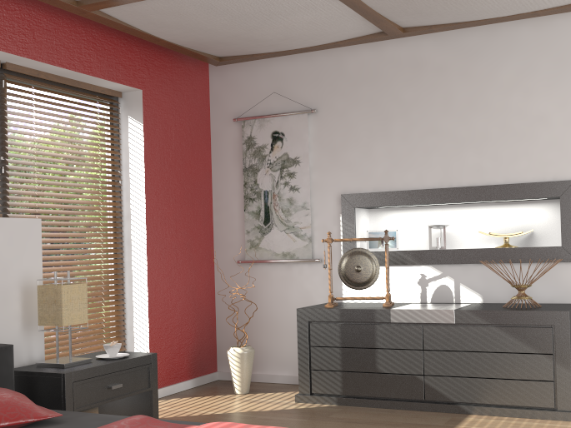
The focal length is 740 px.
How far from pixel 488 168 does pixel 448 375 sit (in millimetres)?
1386

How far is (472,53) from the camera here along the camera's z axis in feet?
15.9

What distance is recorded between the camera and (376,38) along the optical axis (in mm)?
4877

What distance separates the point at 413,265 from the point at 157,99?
2115 mm

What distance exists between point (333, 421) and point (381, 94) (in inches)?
89.4

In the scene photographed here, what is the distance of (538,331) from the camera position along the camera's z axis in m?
4.04

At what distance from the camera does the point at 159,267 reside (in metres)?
5.18

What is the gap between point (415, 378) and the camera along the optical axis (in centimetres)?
438

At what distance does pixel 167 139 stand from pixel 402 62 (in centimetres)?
173

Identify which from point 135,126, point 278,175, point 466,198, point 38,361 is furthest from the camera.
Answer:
point 278,175

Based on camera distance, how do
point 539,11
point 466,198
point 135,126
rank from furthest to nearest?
1. point 135,126
2. point 466,198
3. point 539,11

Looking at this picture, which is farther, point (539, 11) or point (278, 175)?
point (278, 175)

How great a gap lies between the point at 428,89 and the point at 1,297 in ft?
9.66

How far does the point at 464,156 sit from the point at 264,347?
80.6 inches

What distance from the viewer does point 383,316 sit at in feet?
14.7

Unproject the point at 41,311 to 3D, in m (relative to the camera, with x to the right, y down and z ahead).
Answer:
(-1.26, 0.51, 3.92)

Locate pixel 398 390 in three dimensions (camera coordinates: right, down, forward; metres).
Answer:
(0.69, 1.08, 4.42)

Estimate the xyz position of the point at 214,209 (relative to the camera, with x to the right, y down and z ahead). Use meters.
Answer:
(-0.54, -0.03, 5.78)

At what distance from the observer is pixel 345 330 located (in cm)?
461

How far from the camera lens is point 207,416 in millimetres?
4445

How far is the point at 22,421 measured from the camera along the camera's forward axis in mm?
2966

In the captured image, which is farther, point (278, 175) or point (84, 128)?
point (278, 175)

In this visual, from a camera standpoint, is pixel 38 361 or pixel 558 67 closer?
pixel 38 361
